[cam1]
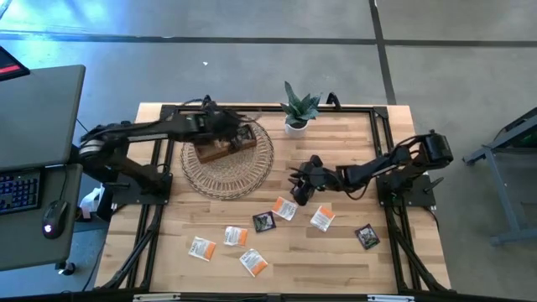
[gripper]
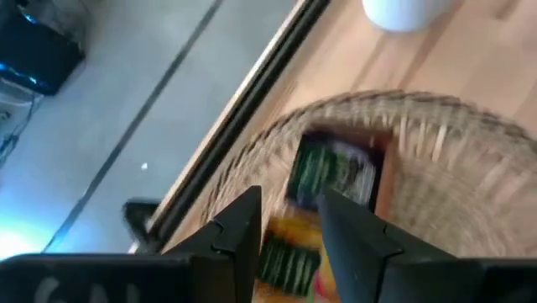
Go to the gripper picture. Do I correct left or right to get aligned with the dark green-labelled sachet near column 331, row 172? right
